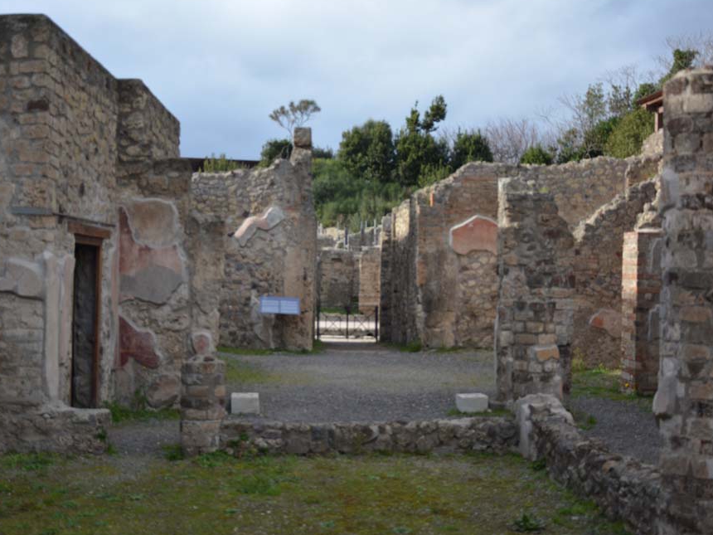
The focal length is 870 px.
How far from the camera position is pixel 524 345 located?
9.71 metres

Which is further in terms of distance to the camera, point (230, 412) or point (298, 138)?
point (298, 138)

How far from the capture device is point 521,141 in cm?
4395

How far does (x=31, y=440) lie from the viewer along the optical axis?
757 cm

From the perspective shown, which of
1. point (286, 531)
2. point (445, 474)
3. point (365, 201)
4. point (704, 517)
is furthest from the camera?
point (365, 201)

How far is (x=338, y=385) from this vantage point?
40.1ft

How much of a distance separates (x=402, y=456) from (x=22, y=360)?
3.51 m

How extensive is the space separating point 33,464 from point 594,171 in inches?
611

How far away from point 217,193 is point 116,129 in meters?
7.94

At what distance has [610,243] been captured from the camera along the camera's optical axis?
47.6 feet

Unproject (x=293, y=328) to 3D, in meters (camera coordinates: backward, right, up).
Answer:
(-17.14, -1.26, -1.20)

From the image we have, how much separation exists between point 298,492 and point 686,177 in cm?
359

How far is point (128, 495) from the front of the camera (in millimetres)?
6341

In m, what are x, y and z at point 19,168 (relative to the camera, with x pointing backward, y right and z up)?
(-7.65, -3.00, 0.88)

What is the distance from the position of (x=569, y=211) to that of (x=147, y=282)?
40.9 ft

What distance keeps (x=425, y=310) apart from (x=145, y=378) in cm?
880

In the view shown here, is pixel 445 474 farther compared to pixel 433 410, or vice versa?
pixel 433 410

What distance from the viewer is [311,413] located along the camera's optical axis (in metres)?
9.88

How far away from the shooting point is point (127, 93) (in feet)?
32.2

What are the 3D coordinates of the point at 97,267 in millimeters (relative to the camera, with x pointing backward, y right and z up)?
(-9174, -2762, 0)

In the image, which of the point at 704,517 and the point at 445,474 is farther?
the point at 445,474

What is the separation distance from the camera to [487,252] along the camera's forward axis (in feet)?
58.1

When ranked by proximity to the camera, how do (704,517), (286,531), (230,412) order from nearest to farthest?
(704,517), (286,531), (230,412)
